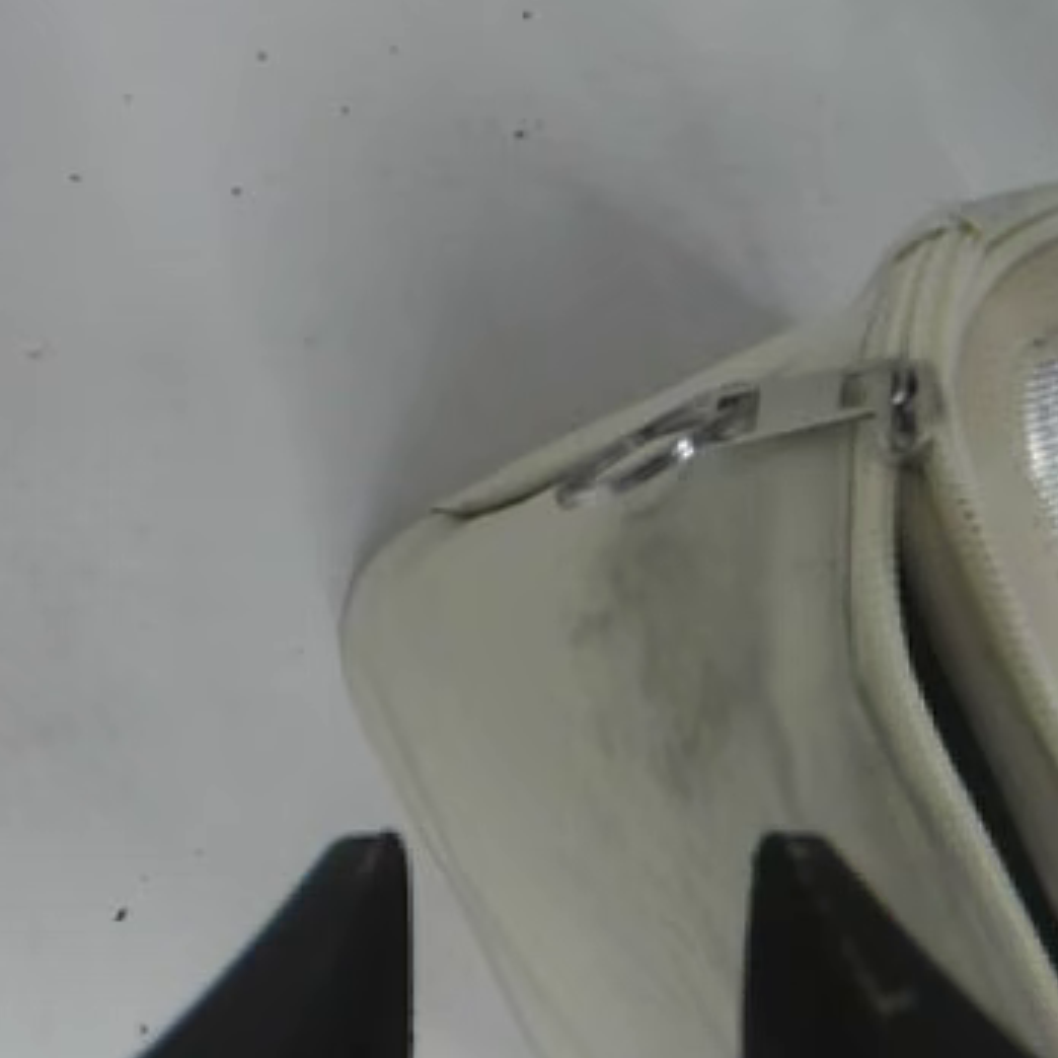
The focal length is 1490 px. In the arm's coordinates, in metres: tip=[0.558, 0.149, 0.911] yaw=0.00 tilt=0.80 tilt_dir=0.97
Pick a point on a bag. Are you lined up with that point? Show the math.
Bag: at (579, 855)
Spot straight below the gripper: (107, 947)
Offset right in the picture ≈ 0.058 m
Offset up in the picture ≈ 0.014 m
Picture right, in the arm's axes = (cos(yaw), sin(yaw)) = (cos(0.00), sin(0.00)) = (1.000, 0.000)
Picture up, in the arm's axes = (-sin(yaw), cos(yaw)) = (0.000, 1.000)
Move = offset right × picture right + offset up × picture up = 0.058 × (1.000, 0.000) + 0.014 × (0.000, 1.000) = (0.058, 0.014) m
New position = tip + move = (0.558, 0.149) + (0.058, 0.014) = (0.616, 0.163) m
Distance to move = √(0.058² + 0.014²) = 0.060 m
Lined up (within 0.02 m)? 0.060 ≥ 0.02, so no
